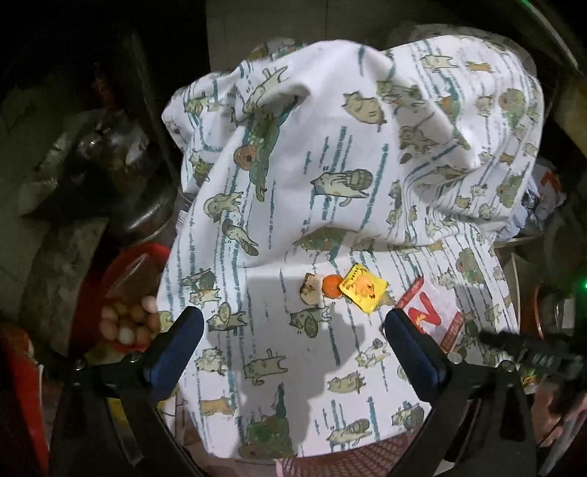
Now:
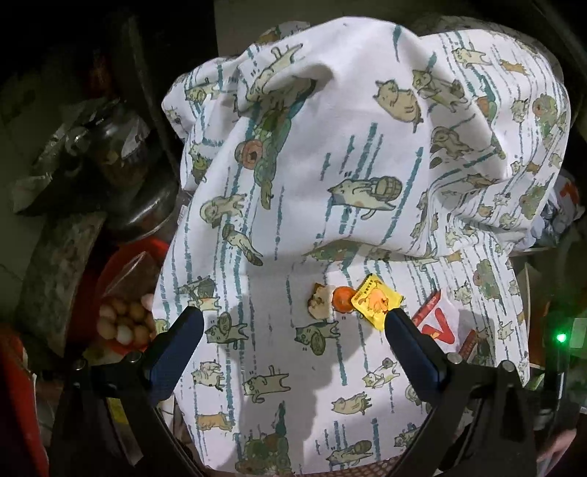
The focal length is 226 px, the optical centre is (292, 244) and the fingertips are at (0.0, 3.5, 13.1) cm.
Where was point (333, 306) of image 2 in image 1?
[323, 292]
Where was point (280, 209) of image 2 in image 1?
[272, 200]
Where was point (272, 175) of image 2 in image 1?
[265, 173]
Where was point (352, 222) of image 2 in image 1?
[332, 209]
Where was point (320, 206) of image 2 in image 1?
[305, 196]
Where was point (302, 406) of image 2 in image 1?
[300, 387]
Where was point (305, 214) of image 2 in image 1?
[293, 203]
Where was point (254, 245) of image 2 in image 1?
[251, 236]
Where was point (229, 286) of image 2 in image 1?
[228, 278]
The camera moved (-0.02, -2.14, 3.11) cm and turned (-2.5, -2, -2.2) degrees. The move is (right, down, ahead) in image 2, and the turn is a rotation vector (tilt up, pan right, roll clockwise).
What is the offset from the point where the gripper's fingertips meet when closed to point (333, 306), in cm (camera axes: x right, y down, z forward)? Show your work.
In image 1: (323, 292)
Lens distortion: small
Corrected for the turn = (323, 292) rotated by (2.5, 2, 2.2) degrees = (329, 283)
Disparity in y = 283 − 306 = -23 px
Pixels from centre = 283 − 244 = 39 px
Depth = (focal length × move down − pixels from centre × move ahead) ÷ disparity = (226 × (-2.14) − 39 × 3.11) ÷ (-23) = (-483.64 − 121.29) ÷ (-23) = -604.93 ÷ (-23) = 26.3 cm
Right of the camera ≈ 5.0 cm
Down from the camera ≈ 7.4 cm
From the fingertips = (right, down, depth) − fingertips = (5.0, 7.4, 26.3) − (0.0, 3.5, 13.1) = (5.0, 3.9, 13.2) cm
Would the fingertips close on that exact spot? no
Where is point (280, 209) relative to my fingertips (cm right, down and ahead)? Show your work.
In image 1: (272, 200)
Lens distortion: small
Corrected for the turn = (272, 200) rotated by (2.5, 2, 2.2) degrees = (282, 189)
Disparity in y = 189 − 209 = -20 px
Pixels from centre = 189 − 244 = -55 px
Depth = (focal length × move down − pixels from centre × move ahead) ÷ disparity = (226 × (-2.14) − (-55) × 3.11) ÷ (-20) = (-483.64 − (-171.05)) ÷ (-20) = -312.59 ÷ (-20) = 15.6 cm
Right of the camera = (x − centre x) × depth ÷ focal length = (280 − 292) × 15.6 ÷ 226 = -0.8 cm
Down from the camera = (y − centre y) × depth ÷ focal length = (209 − 244) × 15.6 ÷ 226 = -2.4 cm
From the fingertips = (right, down, depth) − fingertips = (-0.8, -2.4, 15.6) − (0.0, 3.5, 13.1) = (-0.8, -5.9, 2.5) cm
Would the fingertips close on that exact spot? no
